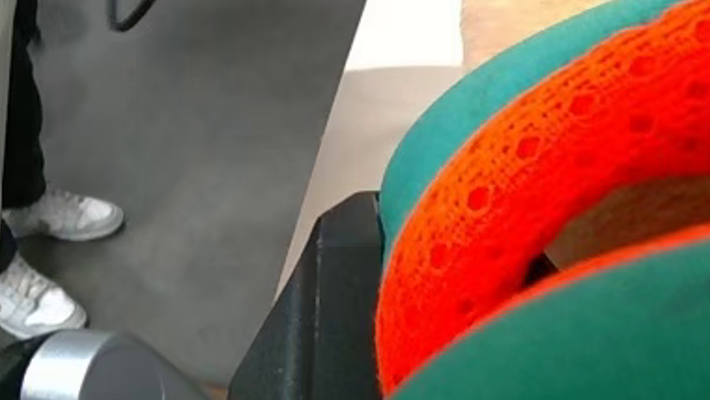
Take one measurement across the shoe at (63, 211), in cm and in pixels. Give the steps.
True size ~ 8.1 cm
Opposite edges: (61, 240), (65, 191)
Apparent size = sqrt((65 - 61)**2 + (240 - 191)**2) = 49 px
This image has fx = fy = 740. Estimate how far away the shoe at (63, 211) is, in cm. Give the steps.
Distance from the camera = focal length * true size / apparent size = 740 * 8.1 / 49 = 122.3 cm
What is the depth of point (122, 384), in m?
0.385
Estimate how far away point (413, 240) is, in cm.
6.2
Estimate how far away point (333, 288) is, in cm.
7.0
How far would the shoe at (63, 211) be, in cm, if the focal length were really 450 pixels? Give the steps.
Distance from the camera = focal length * true size / apparent size = 450 * 8.1 / 49 = 74.4 cm
